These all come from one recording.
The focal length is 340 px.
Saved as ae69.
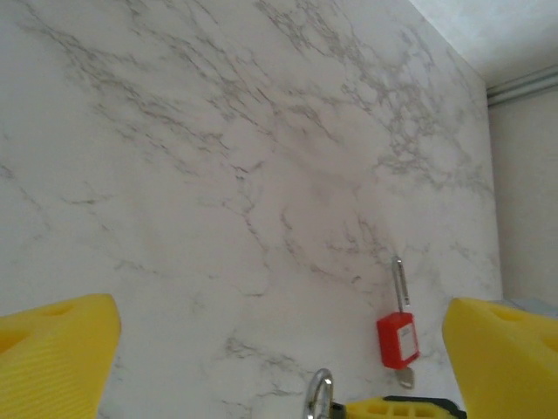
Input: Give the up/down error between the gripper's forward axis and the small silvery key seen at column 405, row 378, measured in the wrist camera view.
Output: Viewed through the wrist-mounted camera, the small silvery key seen at column 405, row 378 is displaced vertically from the gripper's boresight by 244 mm down.
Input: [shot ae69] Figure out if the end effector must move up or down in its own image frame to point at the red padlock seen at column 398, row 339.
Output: To line up on the red padlock seen at column 398, row 339, the camera view shows the gripper should go down.
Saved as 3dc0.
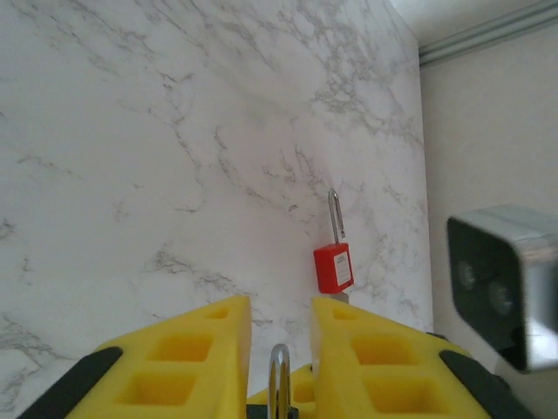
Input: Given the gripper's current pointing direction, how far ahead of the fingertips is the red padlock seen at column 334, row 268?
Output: To be level with the red padlock seen at column 334, row 268, the gripper must still advance 199 mm.
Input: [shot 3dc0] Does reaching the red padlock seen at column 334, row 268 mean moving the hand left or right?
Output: To bring the tool in line with the red padlock seen at column 334, row 268, nudge it right.
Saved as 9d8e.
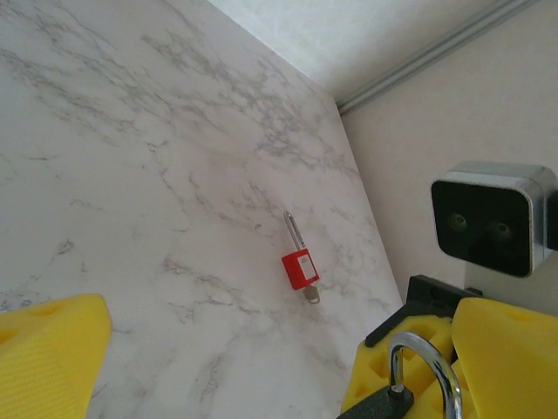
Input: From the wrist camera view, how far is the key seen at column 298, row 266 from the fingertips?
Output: The key seen at column 298, row 266 is located 342 mm from the end effector's fingertips.
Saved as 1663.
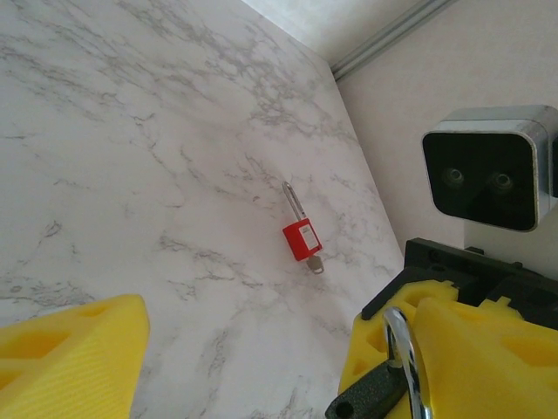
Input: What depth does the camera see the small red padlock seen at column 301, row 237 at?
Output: Relative to the camera, the small red padlock seen at column 301, row 237 sits at a depth of 423 mm.
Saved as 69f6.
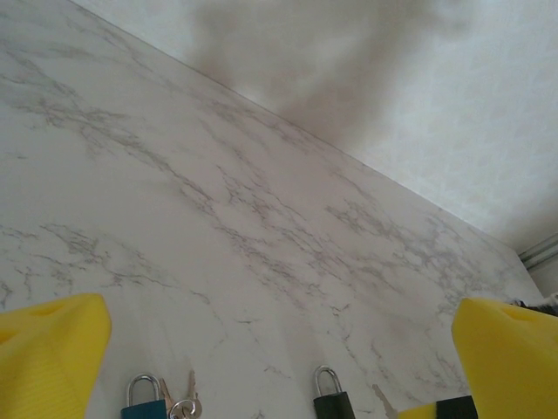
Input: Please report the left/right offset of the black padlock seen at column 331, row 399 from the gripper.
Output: Relative to the jaws, the side-to-side position of the black padlock seen at column 331, row 399 is 39 mm to the right.
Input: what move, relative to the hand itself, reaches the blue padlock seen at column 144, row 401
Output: The arm brings its fingertips to the blue padlock seen at column 144, row 401 by translating the gripper 83 mm to the left, 131 mm down and 51 mm forward.
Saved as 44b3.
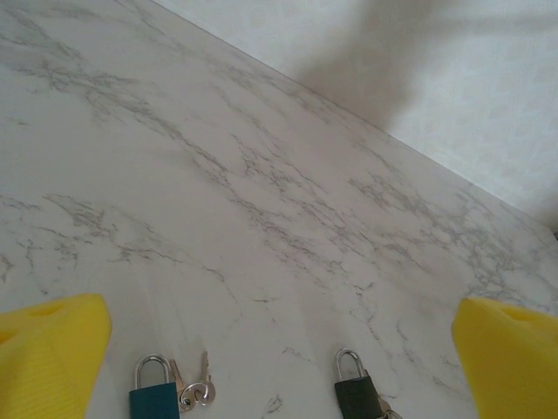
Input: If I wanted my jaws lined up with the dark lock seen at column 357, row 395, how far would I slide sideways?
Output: The TCP must translate sideways to align with the dark lock seen at column 357, row 395, by 55 mm to the right.
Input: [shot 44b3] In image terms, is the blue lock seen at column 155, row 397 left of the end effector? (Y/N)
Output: Y
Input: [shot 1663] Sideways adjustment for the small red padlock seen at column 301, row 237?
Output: Seen from the wrist camera, the small red padlock seen at column 301, row 237 is offset from the fingertips by 23 mm to the right.
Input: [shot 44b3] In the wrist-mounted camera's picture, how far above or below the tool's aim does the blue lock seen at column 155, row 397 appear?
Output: In the end effector frame, the vertical misalignment between the approach axis and the blue lock seen at column 155, row 397 is 105 mm down.
